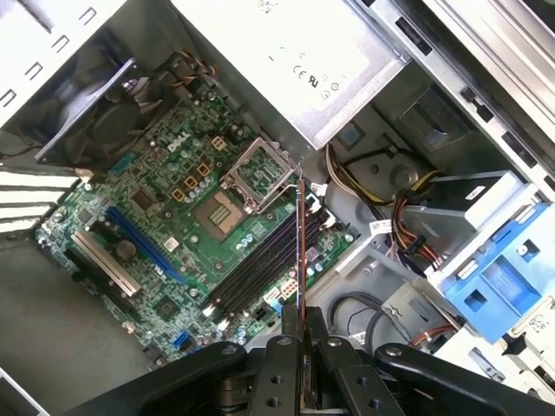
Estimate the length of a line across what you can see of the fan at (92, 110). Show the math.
Real span: about 8.6 cm
Edges: (42, 162), (136, 66)
Apparent span = sqrt((136 - 42)^2 + (162 - 66)^2) = 134 px
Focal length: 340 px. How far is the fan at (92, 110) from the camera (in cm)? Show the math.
Distance from the camera = focal length * real span / apparent span = 340 * 8.6 / 134 = 21.8 cm
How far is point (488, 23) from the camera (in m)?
0.189
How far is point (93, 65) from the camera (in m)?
0.215
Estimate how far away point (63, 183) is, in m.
0.336
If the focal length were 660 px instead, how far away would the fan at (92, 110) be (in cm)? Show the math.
Distance from the camera = focal length * real span / apparent span = 660 * 8.6 / 134 = 42.4 cm
